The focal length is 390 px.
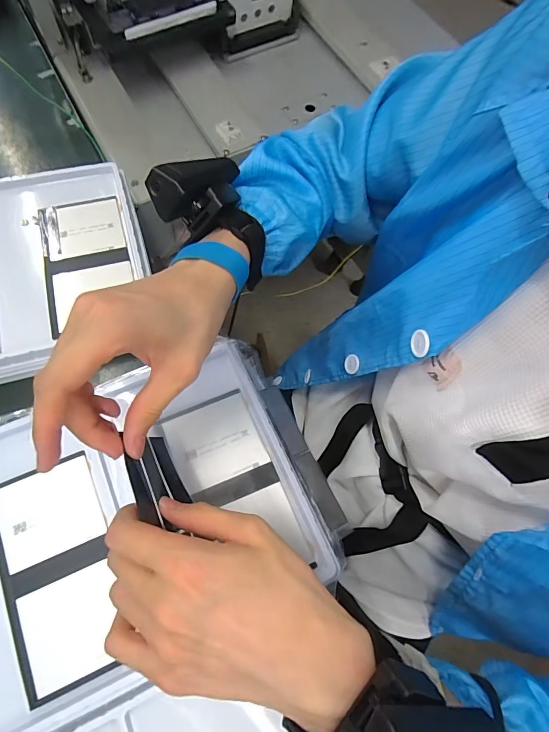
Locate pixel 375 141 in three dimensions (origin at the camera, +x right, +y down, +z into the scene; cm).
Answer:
(8.0, -18.2, 33.3)

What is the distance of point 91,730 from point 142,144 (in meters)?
0.71

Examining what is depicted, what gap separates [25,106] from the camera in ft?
1.99

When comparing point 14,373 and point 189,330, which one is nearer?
point 189,330

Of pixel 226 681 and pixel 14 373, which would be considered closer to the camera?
pixel 226 681

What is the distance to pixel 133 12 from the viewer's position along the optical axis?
57.7 cm

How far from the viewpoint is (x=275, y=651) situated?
0.19 metres

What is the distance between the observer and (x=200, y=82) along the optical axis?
62.4 centimetres

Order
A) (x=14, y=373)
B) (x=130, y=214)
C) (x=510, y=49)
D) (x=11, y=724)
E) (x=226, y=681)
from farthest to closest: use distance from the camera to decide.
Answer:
1. (x=130, y=214)
2. (x=14, y=373)
3. (x=11, y=724)
4. (x=510, y=49)
5. (x=226, y=681)

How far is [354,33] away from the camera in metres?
0.69

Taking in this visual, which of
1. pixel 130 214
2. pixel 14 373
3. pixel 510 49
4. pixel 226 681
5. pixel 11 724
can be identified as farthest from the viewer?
pixel 130 214

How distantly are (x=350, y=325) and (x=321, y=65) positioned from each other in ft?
1.81

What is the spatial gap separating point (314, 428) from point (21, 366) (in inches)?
14.08

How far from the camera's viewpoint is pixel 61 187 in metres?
0.47

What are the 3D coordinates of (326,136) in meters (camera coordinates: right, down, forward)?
(0.044, -0.205, 0.361)

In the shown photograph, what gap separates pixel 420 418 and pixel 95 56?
78.5cm

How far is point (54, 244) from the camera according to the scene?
42.6 cm

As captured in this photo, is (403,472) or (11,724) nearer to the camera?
(11,724)

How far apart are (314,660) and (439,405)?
180 mm

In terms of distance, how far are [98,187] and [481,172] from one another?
16.64 inches

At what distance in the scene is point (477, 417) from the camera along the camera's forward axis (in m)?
0.25

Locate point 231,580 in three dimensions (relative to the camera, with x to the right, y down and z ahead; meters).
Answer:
(-0.022, 0.107, 0.190)

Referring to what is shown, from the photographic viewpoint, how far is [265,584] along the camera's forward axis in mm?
197
